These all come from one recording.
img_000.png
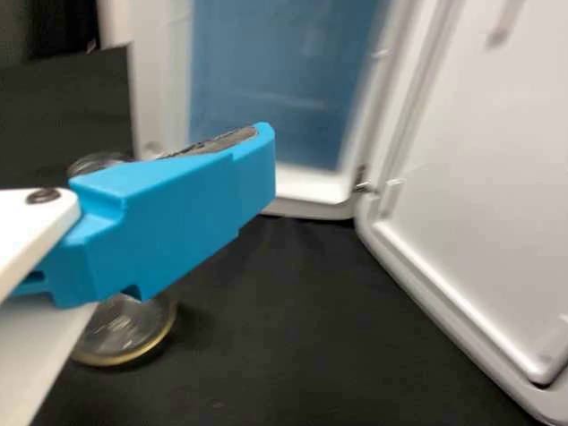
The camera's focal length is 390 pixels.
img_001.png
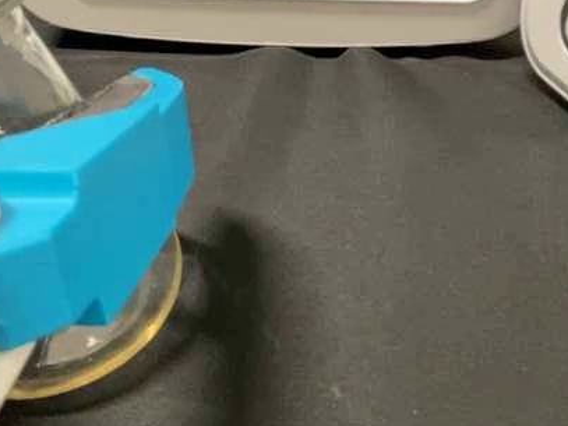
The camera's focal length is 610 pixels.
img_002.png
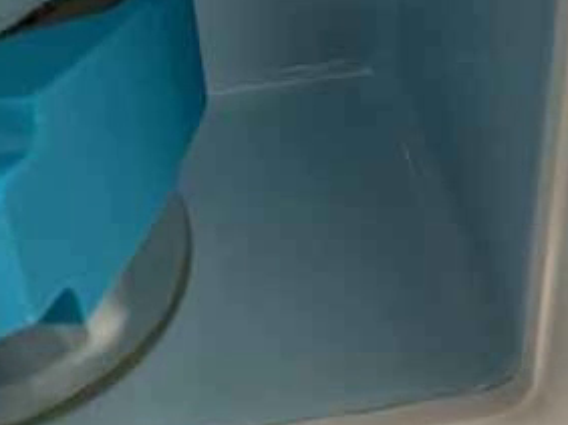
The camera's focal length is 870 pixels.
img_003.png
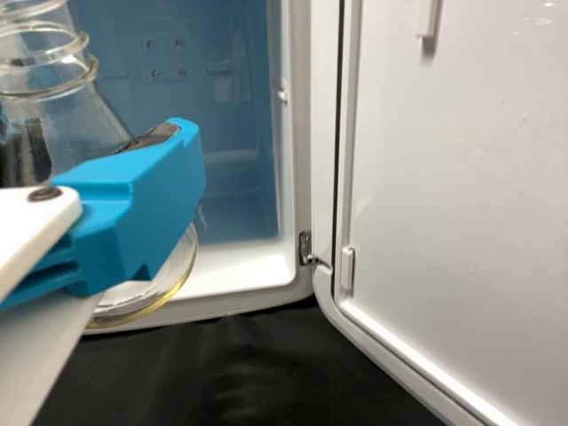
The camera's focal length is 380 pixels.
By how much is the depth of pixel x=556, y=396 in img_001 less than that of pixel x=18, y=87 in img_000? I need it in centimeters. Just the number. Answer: 51.2
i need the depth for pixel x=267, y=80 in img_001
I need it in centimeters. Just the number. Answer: 30.0
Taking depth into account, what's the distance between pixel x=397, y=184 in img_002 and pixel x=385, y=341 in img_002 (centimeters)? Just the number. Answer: 4.9
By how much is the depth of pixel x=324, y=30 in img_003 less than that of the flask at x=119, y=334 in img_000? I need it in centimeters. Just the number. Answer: 4.8
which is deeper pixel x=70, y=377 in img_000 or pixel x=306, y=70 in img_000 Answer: pixel x=306, y=70 in img_000
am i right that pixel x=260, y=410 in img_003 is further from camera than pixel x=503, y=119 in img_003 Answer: Yes
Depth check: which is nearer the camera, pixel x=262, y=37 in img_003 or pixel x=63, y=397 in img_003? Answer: pixel x=63, y=397 in img_003
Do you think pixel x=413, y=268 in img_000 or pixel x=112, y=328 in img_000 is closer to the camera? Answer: pixel x=112, y=328 in img_000
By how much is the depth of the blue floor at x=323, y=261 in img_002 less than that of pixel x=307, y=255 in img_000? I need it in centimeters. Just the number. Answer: 20.2
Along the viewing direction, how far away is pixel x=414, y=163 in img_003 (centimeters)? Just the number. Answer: 21.6
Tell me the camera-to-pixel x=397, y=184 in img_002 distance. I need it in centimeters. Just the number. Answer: 22.1
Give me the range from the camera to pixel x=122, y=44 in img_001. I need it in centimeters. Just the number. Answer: 32.2
